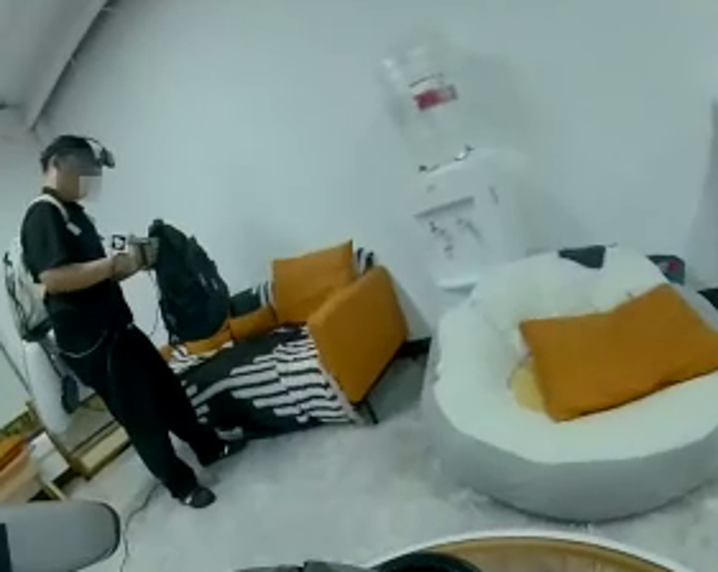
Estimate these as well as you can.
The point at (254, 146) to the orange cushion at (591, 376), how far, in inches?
Looks like 71.1in.
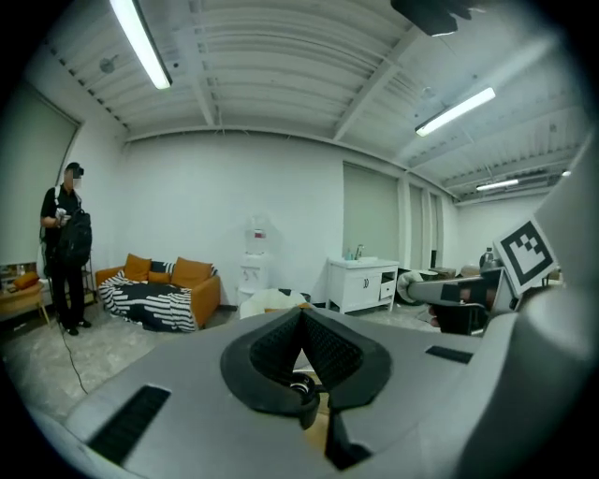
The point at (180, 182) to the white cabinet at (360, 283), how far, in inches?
Looks like 111.7in.
